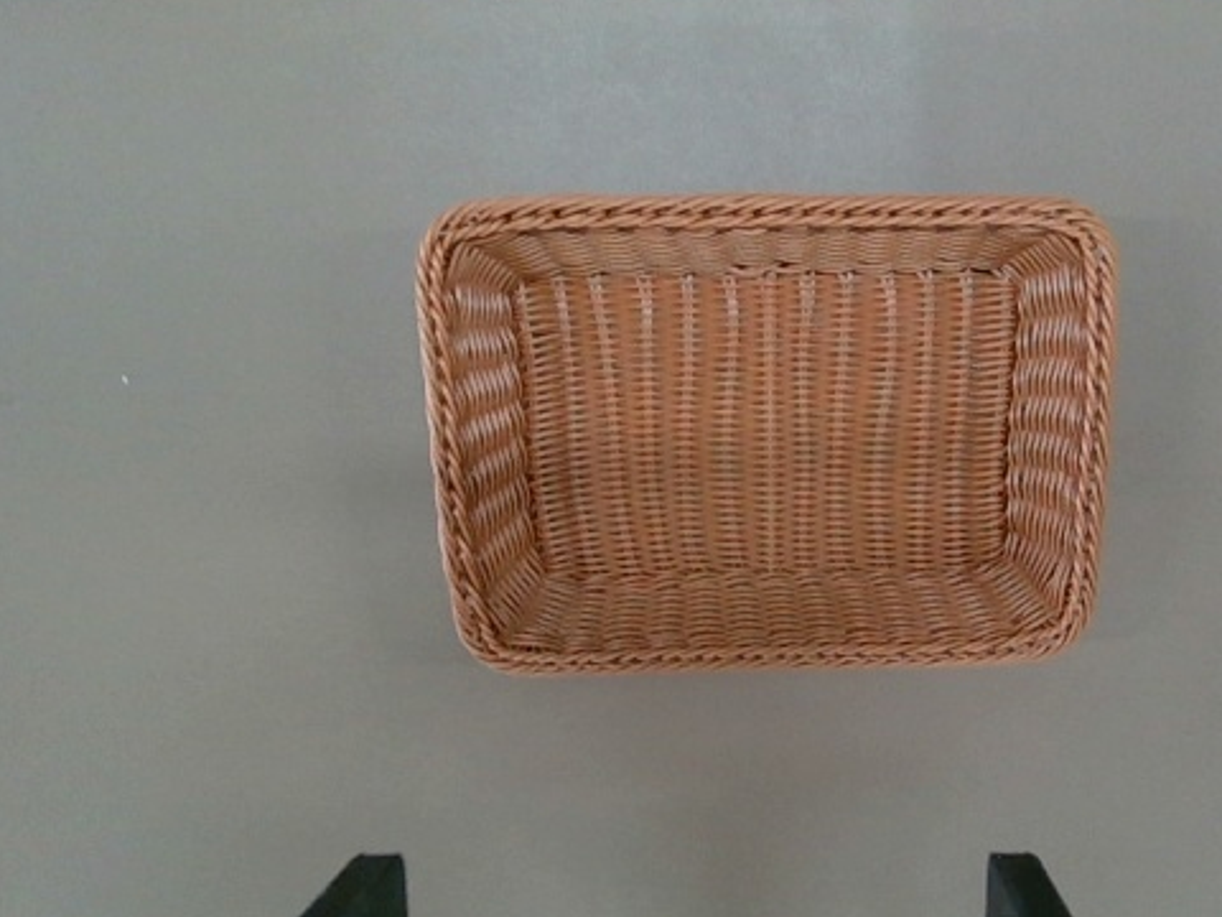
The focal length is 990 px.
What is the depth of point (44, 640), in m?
0.570
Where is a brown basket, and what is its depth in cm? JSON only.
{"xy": [744, 429], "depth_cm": 55.3}
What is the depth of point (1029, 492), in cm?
55.6
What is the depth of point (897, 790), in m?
0.624
